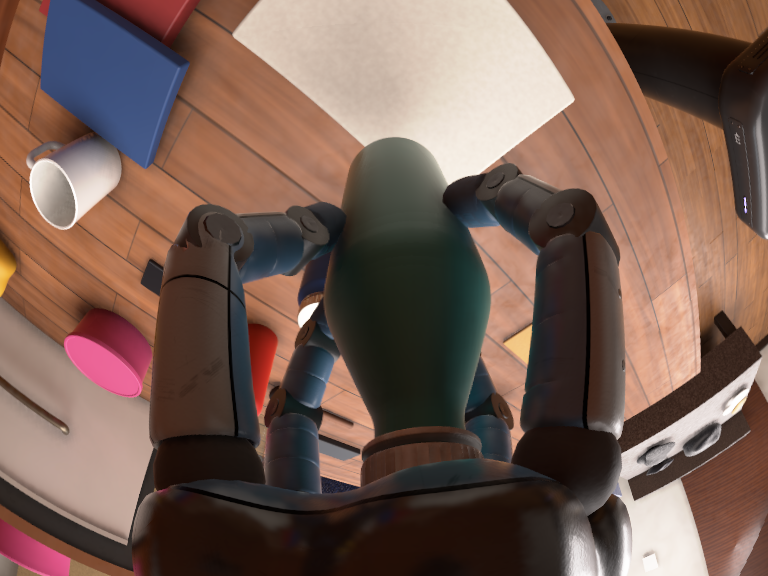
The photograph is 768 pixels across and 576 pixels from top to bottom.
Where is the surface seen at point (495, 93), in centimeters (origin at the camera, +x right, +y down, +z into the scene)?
(8.3, -14.5, 21.4)

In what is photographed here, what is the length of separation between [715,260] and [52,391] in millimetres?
2923

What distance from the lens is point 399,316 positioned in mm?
81

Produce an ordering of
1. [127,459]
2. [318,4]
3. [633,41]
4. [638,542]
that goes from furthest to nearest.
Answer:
[638,542] > [127,459] > [633,41] > [318,4]

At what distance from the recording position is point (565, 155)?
328 millimetres

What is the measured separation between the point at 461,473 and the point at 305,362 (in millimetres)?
105

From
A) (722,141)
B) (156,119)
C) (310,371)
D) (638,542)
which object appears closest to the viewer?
(310,371)

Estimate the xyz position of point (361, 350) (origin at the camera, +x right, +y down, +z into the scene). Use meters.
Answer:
(-0.006, 0.016, 0.083)

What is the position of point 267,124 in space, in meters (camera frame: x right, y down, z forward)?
(-0.120, -0.169, 0.307)

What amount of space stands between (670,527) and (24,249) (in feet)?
15.296

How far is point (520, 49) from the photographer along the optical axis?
18.9 cm

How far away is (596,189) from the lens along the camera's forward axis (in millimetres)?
353

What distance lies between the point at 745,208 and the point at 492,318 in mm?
468

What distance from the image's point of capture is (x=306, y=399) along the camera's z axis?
4.80 inches

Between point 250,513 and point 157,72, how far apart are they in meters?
0.344

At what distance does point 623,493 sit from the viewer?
2569mm

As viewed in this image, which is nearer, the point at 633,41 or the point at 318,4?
the point at 318,4

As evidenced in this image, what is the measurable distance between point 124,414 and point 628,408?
1351 mm

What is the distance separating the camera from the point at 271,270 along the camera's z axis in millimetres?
86

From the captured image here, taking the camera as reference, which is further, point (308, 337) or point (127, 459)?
point (127, 459)

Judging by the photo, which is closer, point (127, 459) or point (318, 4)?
point (318, 4)

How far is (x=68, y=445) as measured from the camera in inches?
17.89

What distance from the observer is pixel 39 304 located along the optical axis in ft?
1.528
